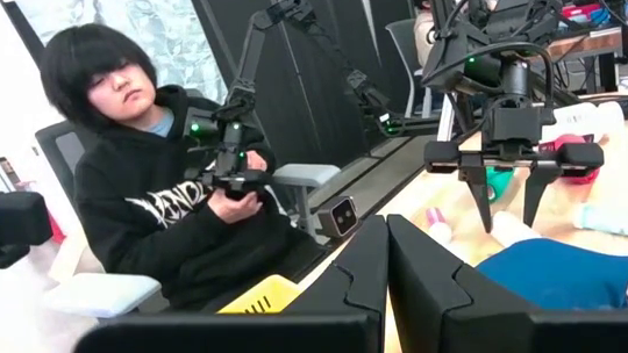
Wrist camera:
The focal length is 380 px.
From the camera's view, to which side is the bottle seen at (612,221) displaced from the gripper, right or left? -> right
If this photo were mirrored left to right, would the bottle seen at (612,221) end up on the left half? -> yes
